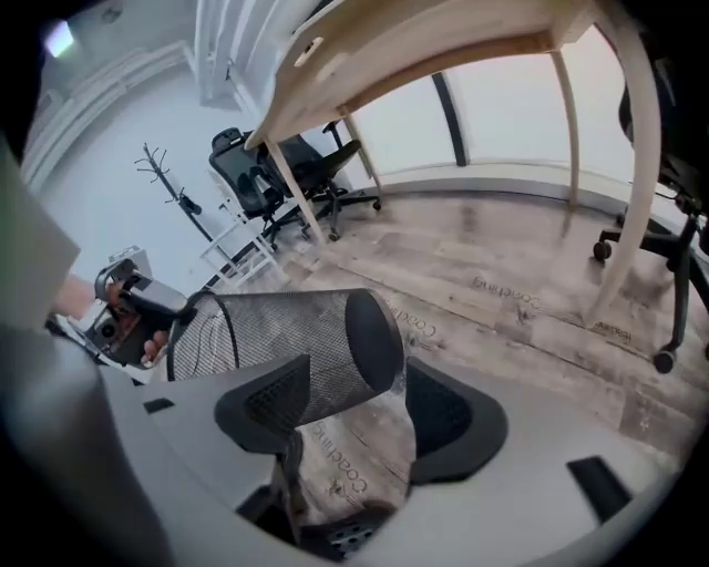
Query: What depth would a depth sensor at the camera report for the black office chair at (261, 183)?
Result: 1268 millimetres.
